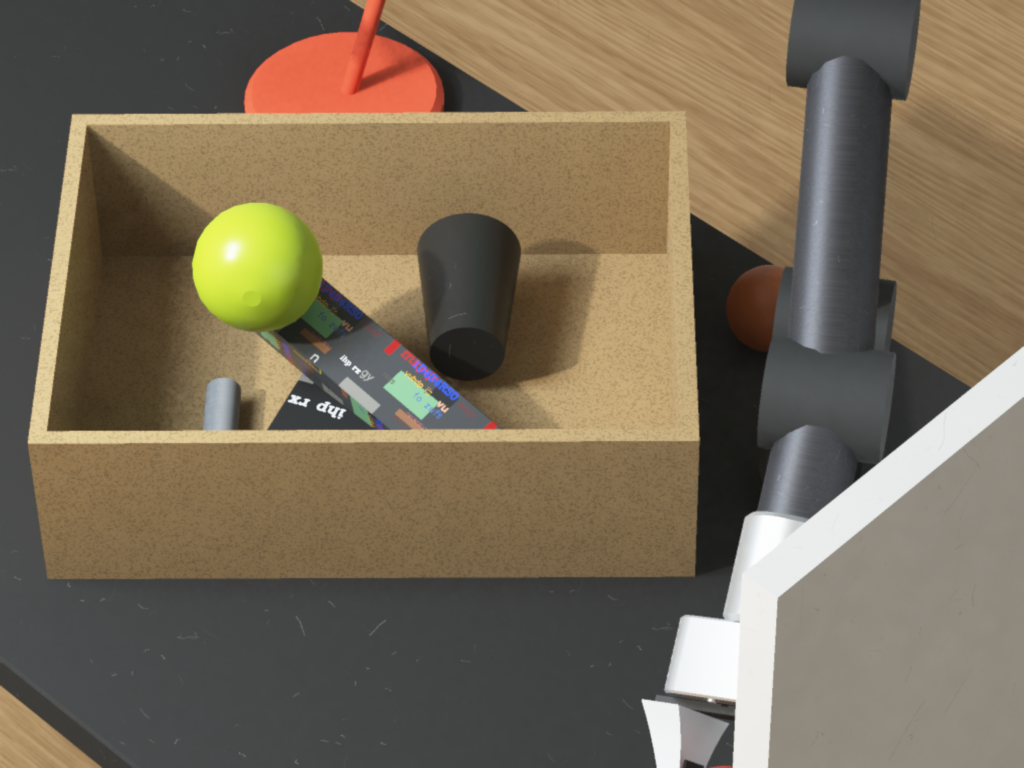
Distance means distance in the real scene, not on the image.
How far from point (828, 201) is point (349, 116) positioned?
0.49 meters

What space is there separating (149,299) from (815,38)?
60.5 cm

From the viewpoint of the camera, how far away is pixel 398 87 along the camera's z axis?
103.11 inches

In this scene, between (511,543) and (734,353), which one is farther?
(734,353)

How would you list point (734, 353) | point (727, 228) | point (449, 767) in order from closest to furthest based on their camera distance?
point (449, 767) < point (734, 353) < point (727, 228)

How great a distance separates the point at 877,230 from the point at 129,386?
23.43 inches

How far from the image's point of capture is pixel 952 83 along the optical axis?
3.80 metres

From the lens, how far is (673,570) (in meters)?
2.31

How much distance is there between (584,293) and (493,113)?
0.457ft

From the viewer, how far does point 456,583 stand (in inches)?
91.00

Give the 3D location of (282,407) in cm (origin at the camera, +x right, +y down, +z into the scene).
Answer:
(-14.6, 1.5, 237.7)

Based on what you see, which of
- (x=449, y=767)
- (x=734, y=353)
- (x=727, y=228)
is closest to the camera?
(x=449, y=767)

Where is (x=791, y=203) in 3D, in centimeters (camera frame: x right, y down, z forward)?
(27.4, -17.7, 367.8)

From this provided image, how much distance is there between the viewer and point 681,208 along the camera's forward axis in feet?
7.79

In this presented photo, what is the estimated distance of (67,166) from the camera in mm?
2410

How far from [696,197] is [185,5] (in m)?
1.06

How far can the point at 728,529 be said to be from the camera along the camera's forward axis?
7.680 ft

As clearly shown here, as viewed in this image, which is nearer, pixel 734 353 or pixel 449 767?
pixel 449 767

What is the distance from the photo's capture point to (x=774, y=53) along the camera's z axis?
3841mm

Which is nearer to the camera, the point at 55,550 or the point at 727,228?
the point at 55,550

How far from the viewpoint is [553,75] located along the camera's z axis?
3820mm

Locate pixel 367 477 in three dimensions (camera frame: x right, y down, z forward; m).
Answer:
(-0.087, 0.056, 2.252)

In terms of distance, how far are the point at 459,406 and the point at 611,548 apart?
0.442ft
